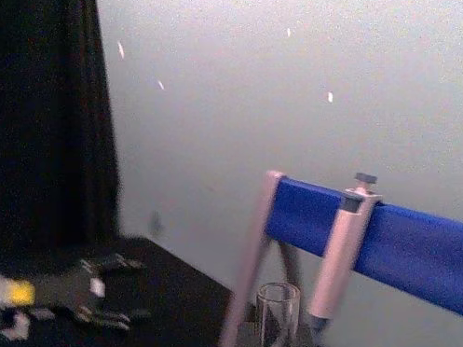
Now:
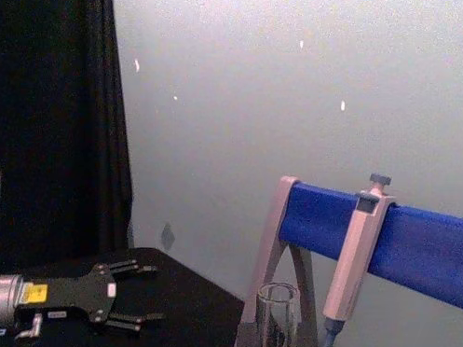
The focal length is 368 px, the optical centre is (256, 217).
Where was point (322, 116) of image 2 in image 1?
[310, 109]
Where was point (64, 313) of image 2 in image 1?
[52, 315]
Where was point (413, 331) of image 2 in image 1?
[397, 323]
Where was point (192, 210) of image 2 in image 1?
[179, 201]
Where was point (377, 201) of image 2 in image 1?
[363, 200]
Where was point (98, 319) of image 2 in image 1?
[85, 318]
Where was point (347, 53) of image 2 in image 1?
[334, 46]
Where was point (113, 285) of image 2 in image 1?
[99, 282]
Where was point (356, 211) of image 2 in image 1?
[341, 210]
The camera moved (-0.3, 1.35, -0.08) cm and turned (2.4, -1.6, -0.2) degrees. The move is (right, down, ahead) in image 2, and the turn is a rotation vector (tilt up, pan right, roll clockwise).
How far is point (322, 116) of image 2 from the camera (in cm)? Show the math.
In image 1: (310, 109)
Lens distortion: small
With the camera's turn undone = (310, 109) rotated by (-2.4, 1.6, 0.2) degrees = (320, 125)
Shift in y = 125 - 116 = 9 px, too small to triangulate
Estimated depth ≈ 51.1 cm
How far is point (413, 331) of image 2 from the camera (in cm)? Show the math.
In image 1: (397, 323)
Lens distortion: small
With the camera's turn undone = (397, 323) rotated by (-2.4, 1.6, 0.2) degrees = (410, 342)
Shift in y = 342 - 331 = 11 px
Pixels from centre = 342 - 217 = 125 px
Depth = (focal length × move down - pixels from centre × move ahead) / shift = (368 × 1.35 - 125 × (-0.08)) / 11 = (496.8 - (-10)) / 11 = 506.8 / 11 = 46.1 cm
